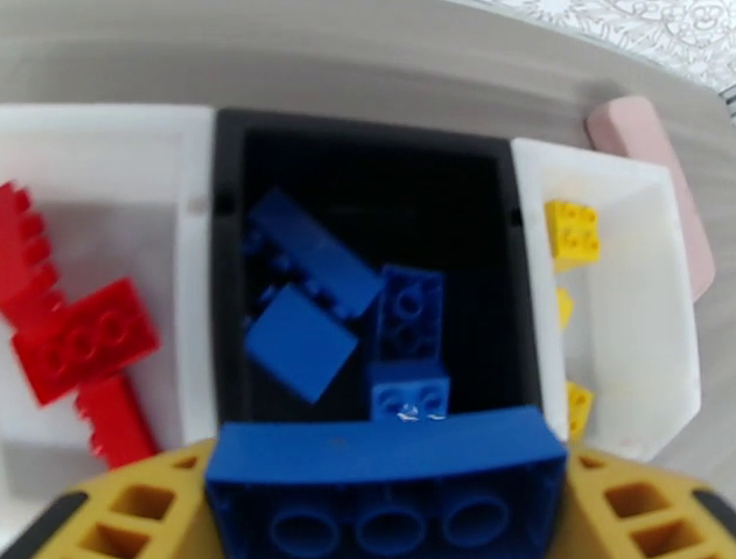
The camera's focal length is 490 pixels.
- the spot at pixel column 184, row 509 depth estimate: 0.064 meters
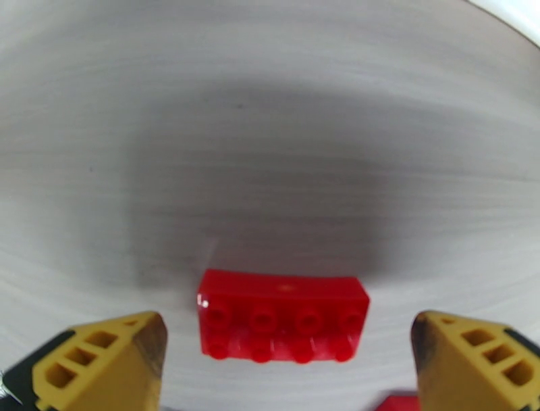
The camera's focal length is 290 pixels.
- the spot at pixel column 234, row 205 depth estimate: 0.104 meters
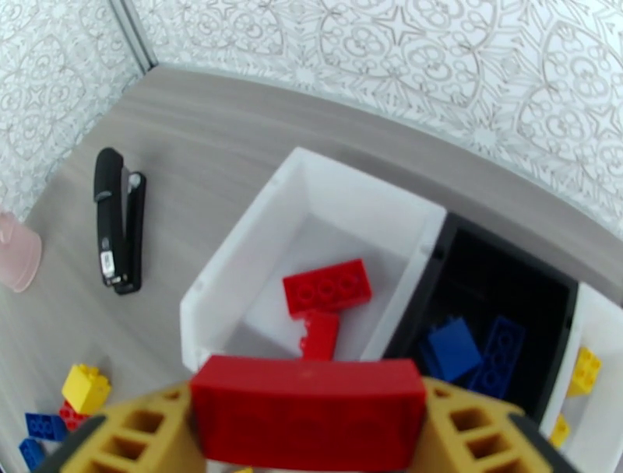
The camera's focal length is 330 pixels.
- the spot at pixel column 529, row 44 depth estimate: 0.197 meters
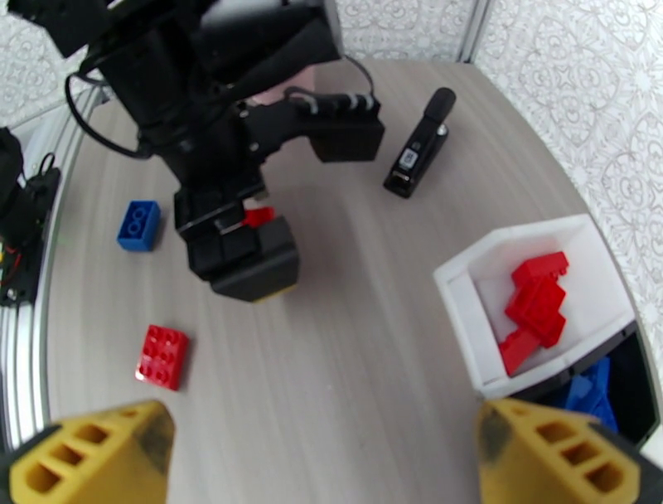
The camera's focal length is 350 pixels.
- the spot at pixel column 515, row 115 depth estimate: 0.481 meters
